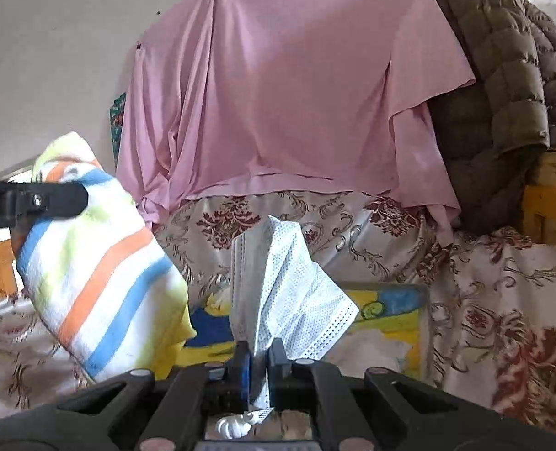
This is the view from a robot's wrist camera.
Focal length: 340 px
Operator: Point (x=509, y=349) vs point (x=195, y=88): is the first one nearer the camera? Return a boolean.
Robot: True
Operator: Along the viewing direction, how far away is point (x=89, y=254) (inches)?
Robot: 6.7 inches.
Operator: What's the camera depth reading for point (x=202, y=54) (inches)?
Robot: 44.6 inches.
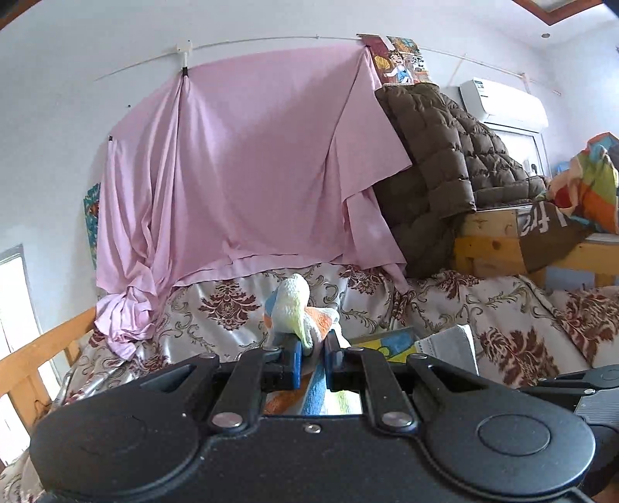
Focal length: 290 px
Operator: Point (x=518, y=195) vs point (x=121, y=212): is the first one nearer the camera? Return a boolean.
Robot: True
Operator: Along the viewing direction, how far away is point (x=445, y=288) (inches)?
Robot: 27.4 inches.
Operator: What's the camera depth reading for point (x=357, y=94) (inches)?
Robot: 39.2 inches.
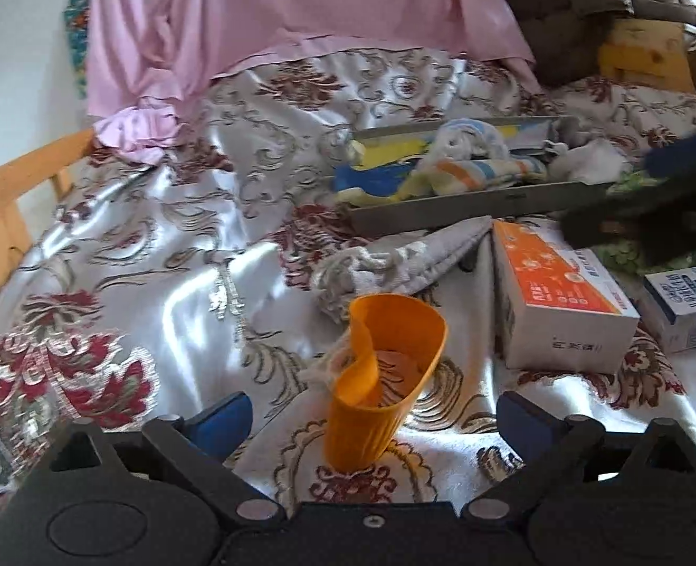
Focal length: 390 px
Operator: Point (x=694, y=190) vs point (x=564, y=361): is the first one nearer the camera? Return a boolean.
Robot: True
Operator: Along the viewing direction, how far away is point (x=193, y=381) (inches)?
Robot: 7.5 inches.
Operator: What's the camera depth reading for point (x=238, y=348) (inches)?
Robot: 9.7 inches.
